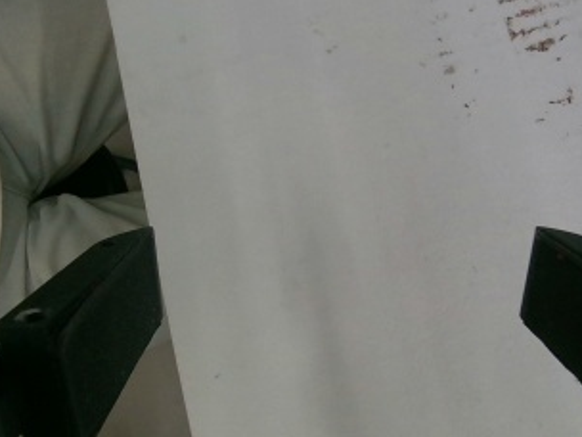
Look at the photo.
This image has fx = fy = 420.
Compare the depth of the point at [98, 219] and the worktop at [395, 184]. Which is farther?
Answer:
point at [98, 219]
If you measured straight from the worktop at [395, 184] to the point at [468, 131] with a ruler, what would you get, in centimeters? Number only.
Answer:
5.1
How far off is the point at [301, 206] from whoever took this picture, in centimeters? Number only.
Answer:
22.9
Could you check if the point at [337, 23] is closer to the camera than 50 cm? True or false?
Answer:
true
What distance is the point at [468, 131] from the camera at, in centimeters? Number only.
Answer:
22.9
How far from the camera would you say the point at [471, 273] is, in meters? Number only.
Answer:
0.219
